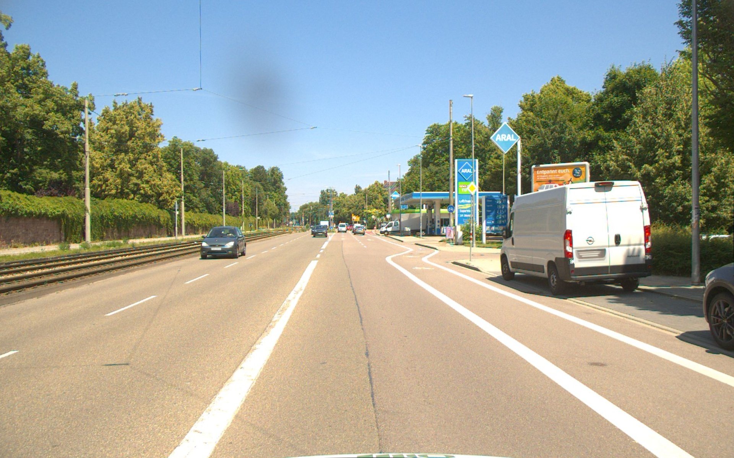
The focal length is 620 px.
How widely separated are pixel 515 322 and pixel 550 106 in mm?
35354

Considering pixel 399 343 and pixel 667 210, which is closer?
pixel 399 343

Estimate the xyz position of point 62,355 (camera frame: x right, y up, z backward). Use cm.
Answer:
(-381, -153, -758)

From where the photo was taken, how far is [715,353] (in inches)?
298

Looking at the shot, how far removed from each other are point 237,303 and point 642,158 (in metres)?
22.8

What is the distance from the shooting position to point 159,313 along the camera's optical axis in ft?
36.5

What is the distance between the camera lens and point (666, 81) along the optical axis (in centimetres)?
2887

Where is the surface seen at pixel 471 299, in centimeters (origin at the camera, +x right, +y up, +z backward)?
(209, -149, -1307)

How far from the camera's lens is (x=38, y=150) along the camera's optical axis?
4607 centimetres

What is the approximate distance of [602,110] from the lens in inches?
1635

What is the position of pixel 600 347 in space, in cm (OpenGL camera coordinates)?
(291, -148, -787)

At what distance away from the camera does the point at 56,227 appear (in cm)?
4295

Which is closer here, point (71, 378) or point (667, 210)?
point (71, 378)

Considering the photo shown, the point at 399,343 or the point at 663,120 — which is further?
the point at 663,120

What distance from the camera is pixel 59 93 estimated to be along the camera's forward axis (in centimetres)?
4497

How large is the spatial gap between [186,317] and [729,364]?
7972 millimetres

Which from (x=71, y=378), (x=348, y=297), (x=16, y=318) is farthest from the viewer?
(x=348, y=297)

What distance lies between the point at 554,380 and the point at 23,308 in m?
10.7

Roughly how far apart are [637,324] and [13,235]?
3740 centimetres

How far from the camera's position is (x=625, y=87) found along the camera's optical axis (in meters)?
40.8

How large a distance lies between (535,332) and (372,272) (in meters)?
10.7

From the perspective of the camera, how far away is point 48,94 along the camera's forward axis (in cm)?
4531

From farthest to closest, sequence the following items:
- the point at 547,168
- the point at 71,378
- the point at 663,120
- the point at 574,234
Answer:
the point at 547,168 > the point at 663,120 > the point at 574,234 > the point at 71,378
